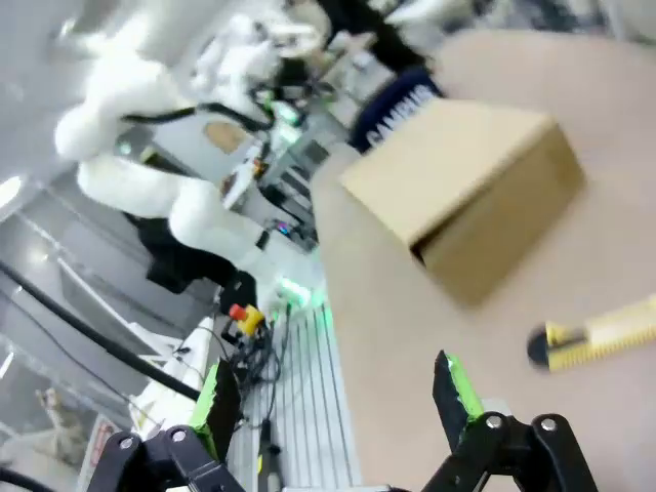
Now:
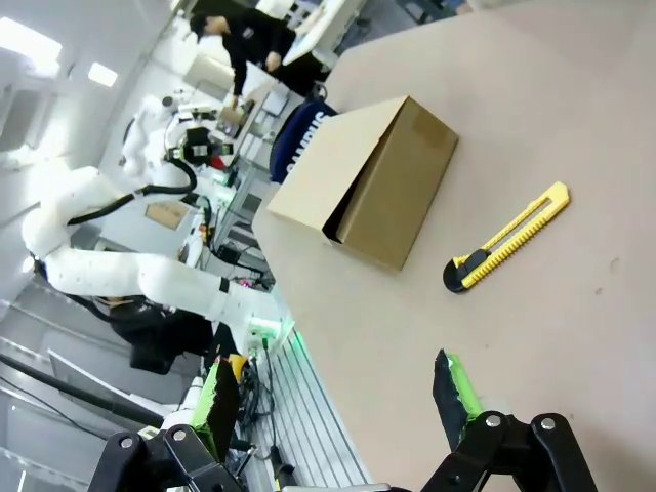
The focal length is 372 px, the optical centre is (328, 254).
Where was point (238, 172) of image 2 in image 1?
[308, 116]
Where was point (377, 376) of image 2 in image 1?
[412, 419]
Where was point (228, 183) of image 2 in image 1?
[294, 124]
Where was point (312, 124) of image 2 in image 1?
[408, 95]
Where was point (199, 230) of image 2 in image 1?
[252, 162]
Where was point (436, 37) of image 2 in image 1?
[574, 50]
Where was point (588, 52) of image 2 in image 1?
out of view
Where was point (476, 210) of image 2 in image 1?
[587, 277]
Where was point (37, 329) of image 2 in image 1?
[64, 217]
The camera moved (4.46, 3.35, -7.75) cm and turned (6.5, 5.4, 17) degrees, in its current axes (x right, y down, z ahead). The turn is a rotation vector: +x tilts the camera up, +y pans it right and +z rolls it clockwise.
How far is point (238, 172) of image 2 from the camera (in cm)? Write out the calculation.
Match in image 1: (308, 116)
Lens distortion: too large to triangulate
Estimated depth ≈ 248.3 cm
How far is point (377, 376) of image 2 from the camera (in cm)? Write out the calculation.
Match in image 1: (412, 419)
Lens distortion: too large to triangulate
Estimated depth ≈ 39.3 cm
